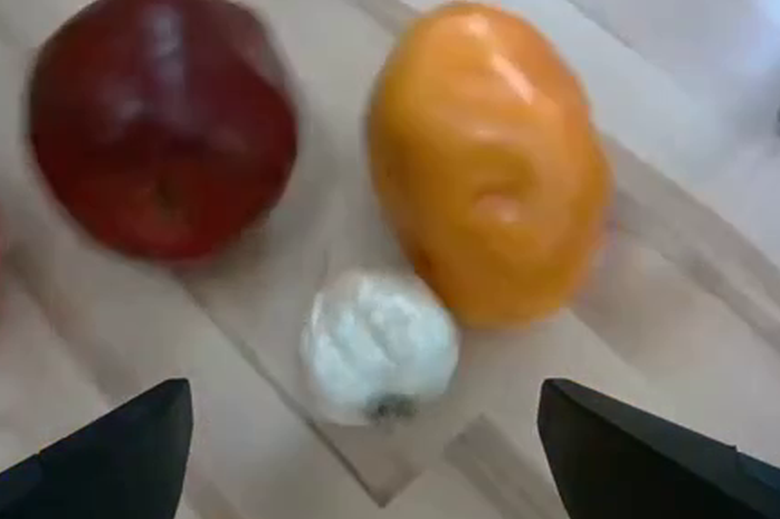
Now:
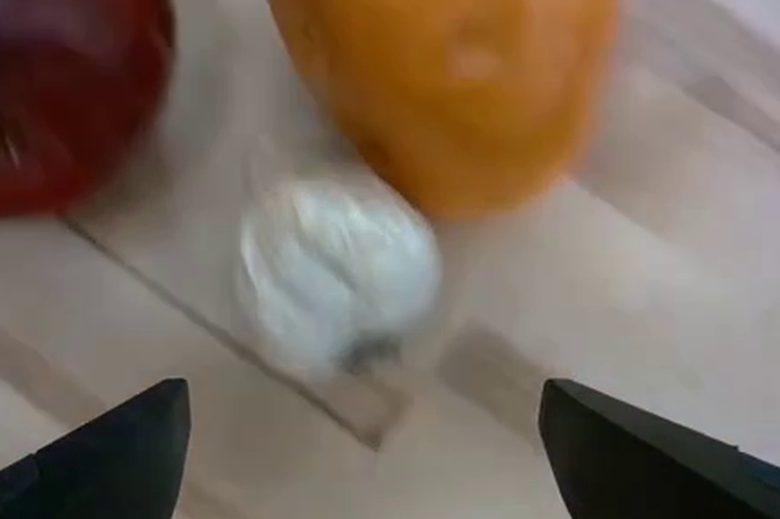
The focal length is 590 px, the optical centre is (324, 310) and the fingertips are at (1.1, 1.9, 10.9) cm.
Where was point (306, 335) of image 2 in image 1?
[346, 385]
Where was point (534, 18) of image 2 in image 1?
[544, 189]
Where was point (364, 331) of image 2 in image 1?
[391, 393]
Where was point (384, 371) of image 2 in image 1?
[404, 447]
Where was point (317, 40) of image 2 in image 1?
[395, 180]
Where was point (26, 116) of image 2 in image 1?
[187, 191]
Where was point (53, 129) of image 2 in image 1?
[202, 202]
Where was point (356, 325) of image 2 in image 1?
[385, 385]
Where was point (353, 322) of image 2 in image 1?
[383, 383]
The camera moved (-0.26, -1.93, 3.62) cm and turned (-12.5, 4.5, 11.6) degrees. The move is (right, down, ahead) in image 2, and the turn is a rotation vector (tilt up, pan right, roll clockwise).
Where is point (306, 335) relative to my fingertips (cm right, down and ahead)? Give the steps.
Same point in image 1: (346, 385)
Lens distortion: small
Corrected for the turn = (346, 385) rotated by (12.5, -4.5, -11.6) degrees = (301, 255)
Parallax in y = 255 − 335 = -80 px
Pixels from centre = 255 − 310 = -55 px
Depth = (focal length × move down − pixels from centre × move ahead) ÷ parallax = (590 × (-1.93) − (-55) × 3.62) ÷ (-80) = (-1138.7 − (-199.1)) ÷ (-80) = -939.6 ÷ (-80) = 11.7 cm
Right of the camera = (x − centre x) × depth ÷ focal length = (306 − 324) × 11.7 ÷ 590 = -0.4 cm
Down from the camera = (y − centre y) × depth ÷ focal length = (335 − 310) × 11.7 ÷ 590 = 0.5 cm
From the fingertips = (right, down, depth) − fingertips = (-0.4, 0.5, 11.7) − (1.1, 1.9, 10.9) = (-1.5, -1.4, 0.8) cm
If I closed now, would that point be between the fingertips? maybe
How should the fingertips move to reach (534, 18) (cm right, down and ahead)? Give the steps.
Same point in image 1: (544, 189)
Lens distortion: small
Corrected for the turn = (544, 189) rotated by (12.5, -4.5, -11.6) degrees = (464, 11)
Parallax in x = 464 − 534 = -70 px
Pixels from centre = 464 − 324 = 140 px
Depth = (focal length × move right − pixels from centre × move ahead) ÷ parallax = (590 × (-0.26) − 140 × 3.62) ÷ (-70) = (-153.4 − 506.8) ÷ (-70) = -660.2 ÷ (-70) = 9.4 cm
Right of the camera = (x − centre x) × depth ÷ focal length = (534 − 324) × 9.4 ÷ 590 = 3.3 cm
Down from the camera = (y − centre y) × depth ÷ focal length = (18 − 310) × 9.4 ÷ 590 = -4.7 cm
From the fingertips = (right, down, depth) − fingertips = (3.3, -4.7, 9.4) − (1.1, 1.9, 10.9) = (2.2, -6.6, -1.5) cm
If I closed now, would that point be between the fingertips? no
